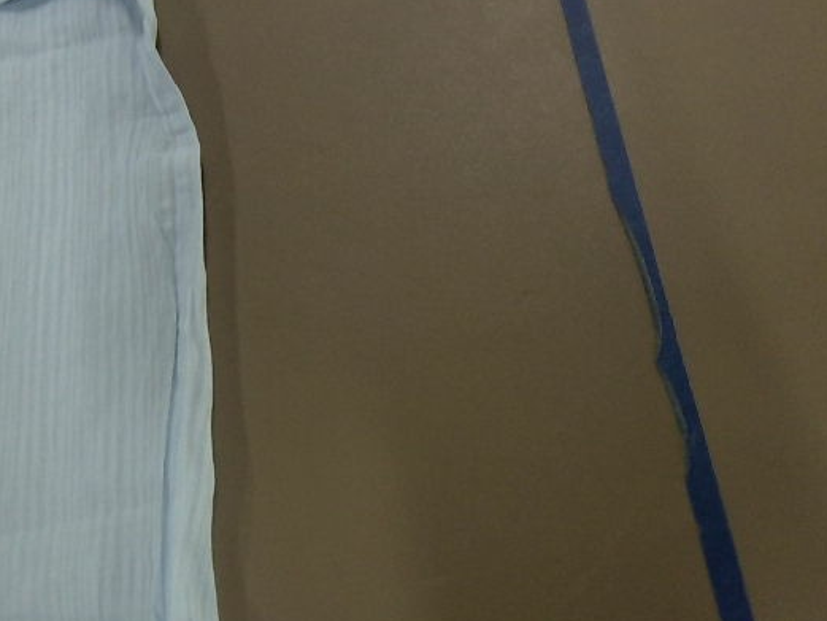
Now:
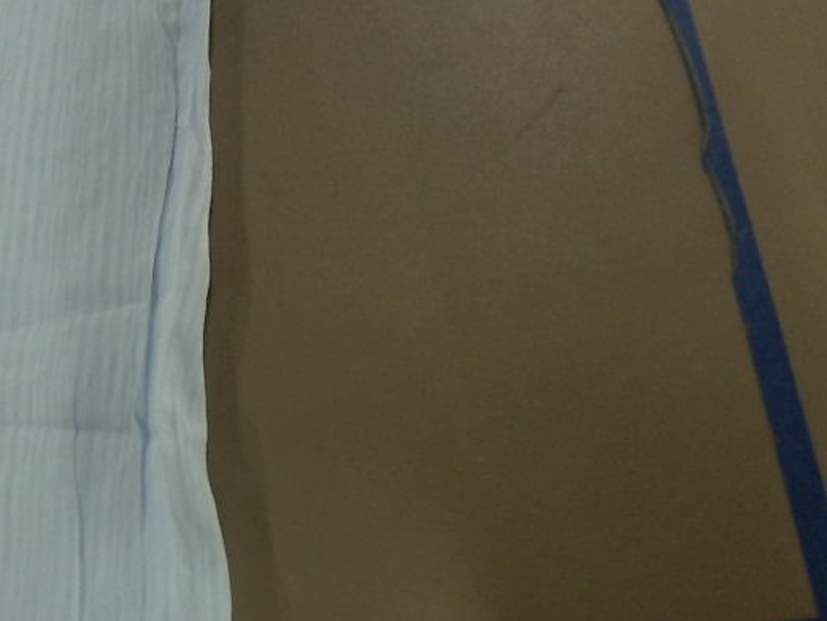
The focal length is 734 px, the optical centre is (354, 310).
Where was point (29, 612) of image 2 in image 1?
out of view
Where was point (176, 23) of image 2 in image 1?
[173, 228]
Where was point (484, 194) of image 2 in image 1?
[460, 396]
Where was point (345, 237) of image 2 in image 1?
[335, 438]
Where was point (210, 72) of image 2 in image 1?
[206, 273]
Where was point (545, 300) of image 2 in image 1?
[517, 501]
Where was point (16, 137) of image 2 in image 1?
[32, 338]
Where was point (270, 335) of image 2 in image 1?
[272, 534]
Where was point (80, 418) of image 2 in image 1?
[105, 615]
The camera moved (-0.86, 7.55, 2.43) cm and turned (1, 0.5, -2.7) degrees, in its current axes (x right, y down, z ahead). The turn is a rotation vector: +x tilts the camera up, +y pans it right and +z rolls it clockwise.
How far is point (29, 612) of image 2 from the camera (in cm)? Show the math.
Match in image 1: out of view, so can't triangulate
Depth ~ 22.4 cm
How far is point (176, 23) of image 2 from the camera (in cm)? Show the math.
Match in image 1: (173, 228)
Lens distortion: small
Without the rotation = (173, 228) rotated by (-1, -0.5, 2.7) degrees = (170, 232)
Parallax in y = 232 - 23 = 209 px
Pixels from centre = 232 - 310 = -78 px
Depth = (focal length * move down - pixels from centre * move ahead) / parallax = (734 * 7.55 - (-78) * 2.43) / 209 = (5541.7 - (-189.54)) / 209 = 5731.24 / 209 = 27.4 cm
